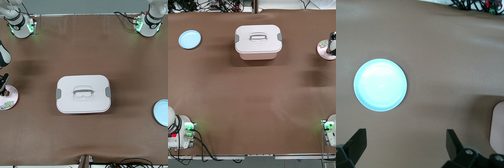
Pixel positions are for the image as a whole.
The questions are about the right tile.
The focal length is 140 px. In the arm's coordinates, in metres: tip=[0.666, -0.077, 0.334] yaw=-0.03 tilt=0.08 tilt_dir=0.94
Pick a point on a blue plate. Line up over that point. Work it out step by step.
Blue plate: at (380, 85)
Spot straight below the gripper: (407, 100)
Offset right in the image ~ -0.097 m
Offset up in the image ~ 0.059 m
Image right, in the arm's axes = (cos(yaw), sin(yaw)) = (cos(-0.03), sin(-0.03)) = (1.000, -0.030)
Image up, in the arm's axes = (-sin(yaw), cos(yaw)) = (0.030, 1.000)
Move = offset right * image right + offset up * image up = -0.097 * (1.000, -0.030) + 0.059 * (0.030, 1.000) = (-0.095, 0.062) m
Goal = tip + move = (0.666, -0.077) + (-0.095, 0.062) = (0.571, -0.015) m
Distance to move = sqrt((-0.095)**2 + 0.062**2) = 0.113 m
Lined up before moving (within 0.02 m)? 0.113 >= 0.02, so no
